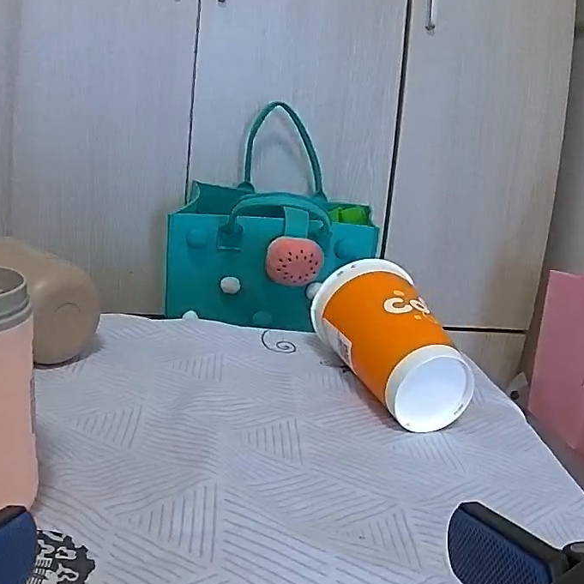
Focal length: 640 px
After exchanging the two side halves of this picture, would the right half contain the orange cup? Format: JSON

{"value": "no"}

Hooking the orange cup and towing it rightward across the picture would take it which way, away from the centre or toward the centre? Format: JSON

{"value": "away from the centre"}

